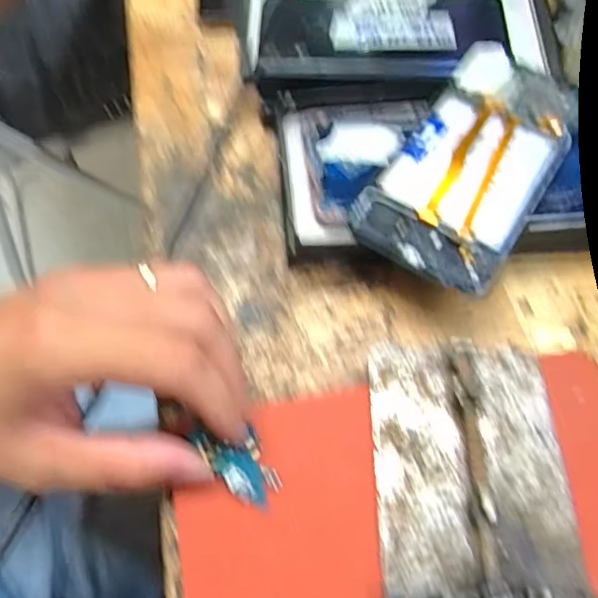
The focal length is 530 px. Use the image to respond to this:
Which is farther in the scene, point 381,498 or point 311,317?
point 311,317

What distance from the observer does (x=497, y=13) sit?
33.5cm

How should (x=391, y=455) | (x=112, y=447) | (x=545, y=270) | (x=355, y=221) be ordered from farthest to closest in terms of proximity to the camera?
(x=545, y=270)
(x=355, y=221)
(x=391, y=455)
(x=112, y=447)

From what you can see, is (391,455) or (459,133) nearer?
(391,455)

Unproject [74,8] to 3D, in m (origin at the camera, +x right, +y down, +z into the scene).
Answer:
(-0.248, -0.321, 0.587)

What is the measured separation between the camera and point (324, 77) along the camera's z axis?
30.8cm

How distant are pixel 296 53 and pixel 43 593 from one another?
358 mm

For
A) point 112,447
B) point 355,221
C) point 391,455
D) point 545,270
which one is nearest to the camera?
point 112,447

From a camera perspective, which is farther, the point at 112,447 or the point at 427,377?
the point at 427,377

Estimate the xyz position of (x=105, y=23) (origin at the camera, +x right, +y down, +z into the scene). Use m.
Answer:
(-0.212, -0.301, 0.581)

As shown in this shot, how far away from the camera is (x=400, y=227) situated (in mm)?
251

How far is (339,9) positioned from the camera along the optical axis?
0.33 metres

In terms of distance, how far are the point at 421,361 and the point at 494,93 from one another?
15.4cm

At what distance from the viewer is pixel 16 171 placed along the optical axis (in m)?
0.73

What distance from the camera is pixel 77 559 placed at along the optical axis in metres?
0.33

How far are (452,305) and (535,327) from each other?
0.137 ft

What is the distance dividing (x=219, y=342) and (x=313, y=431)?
0.06m

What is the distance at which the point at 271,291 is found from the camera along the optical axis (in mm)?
279

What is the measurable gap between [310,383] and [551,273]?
0.14m

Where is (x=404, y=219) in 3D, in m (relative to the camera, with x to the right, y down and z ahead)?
(0.050, -0.038, 0.254)

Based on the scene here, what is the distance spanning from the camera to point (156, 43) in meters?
0.37

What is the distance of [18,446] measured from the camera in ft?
0.65
